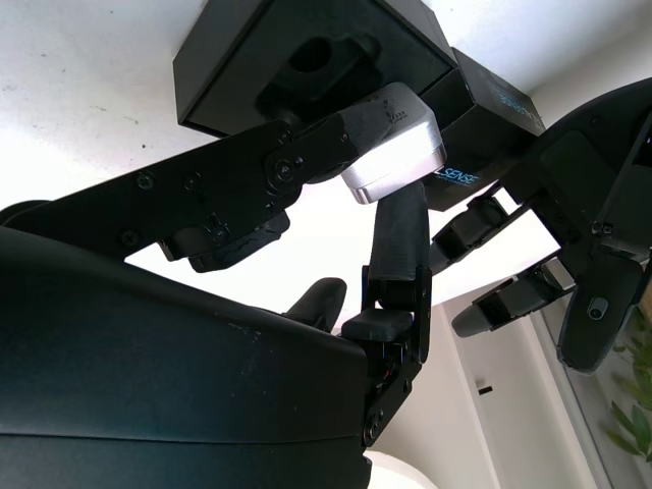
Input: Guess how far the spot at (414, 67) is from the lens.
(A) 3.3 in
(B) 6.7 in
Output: B
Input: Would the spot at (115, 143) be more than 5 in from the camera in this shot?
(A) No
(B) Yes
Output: B
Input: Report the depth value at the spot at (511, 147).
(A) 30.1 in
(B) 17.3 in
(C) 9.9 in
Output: C
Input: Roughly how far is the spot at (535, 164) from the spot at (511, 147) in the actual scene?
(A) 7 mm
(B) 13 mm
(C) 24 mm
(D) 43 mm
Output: C
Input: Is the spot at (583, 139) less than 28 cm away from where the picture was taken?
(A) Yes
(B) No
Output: A
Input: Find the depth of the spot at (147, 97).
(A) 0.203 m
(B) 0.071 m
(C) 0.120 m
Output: A
